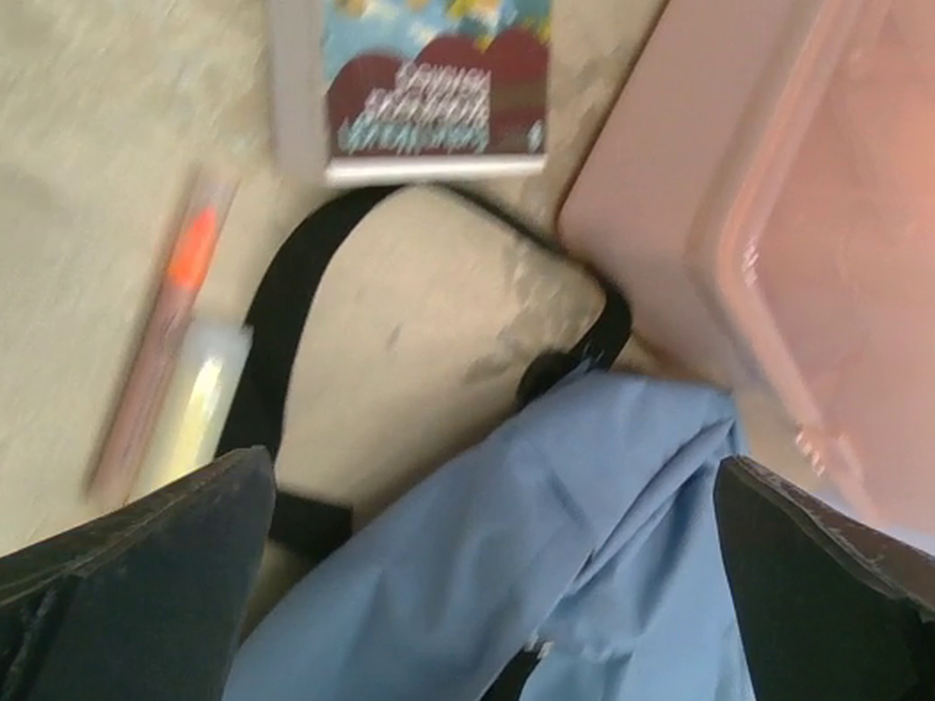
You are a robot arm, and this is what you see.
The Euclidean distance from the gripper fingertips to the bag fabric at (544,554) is 16.5 centimetres.
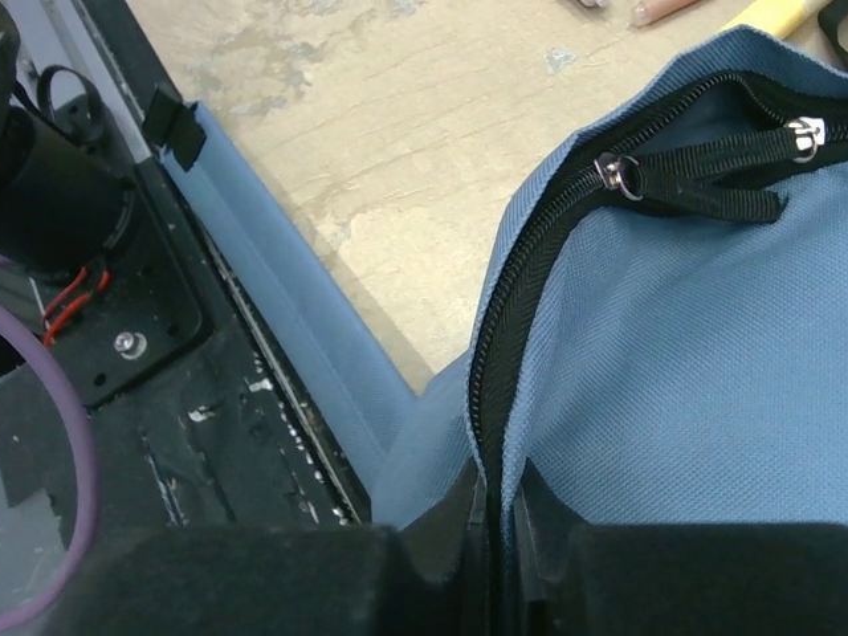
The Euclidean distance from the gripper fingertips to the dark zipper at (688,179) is 8.9 centimetres.
